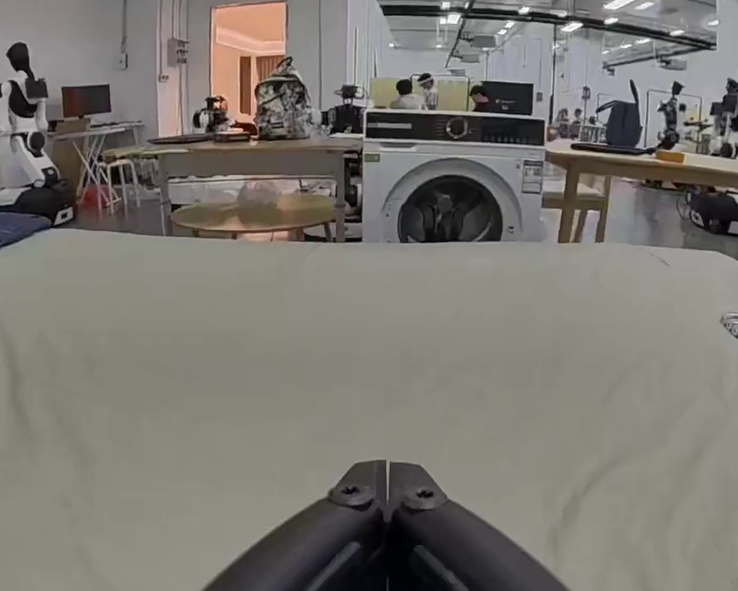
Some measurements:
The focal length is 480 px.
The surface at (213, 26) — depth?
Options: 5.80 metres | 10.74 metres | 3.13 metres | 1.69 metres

5.80 metres

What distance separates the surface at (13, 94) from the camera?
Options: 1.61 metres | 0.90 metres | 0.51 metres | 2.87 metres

2.87 metres

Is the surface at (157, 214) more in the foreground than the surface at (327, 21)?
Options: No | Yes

Yes

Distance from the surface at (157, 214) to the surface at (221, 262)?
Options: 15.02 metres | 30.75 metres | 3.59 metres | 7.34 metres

3.59 metres

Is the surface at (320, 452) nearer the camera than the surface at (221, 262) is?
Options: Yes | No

Yes

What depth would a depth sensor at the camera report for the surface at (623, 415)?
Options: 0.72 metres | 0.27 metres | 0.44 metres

0.44 metres

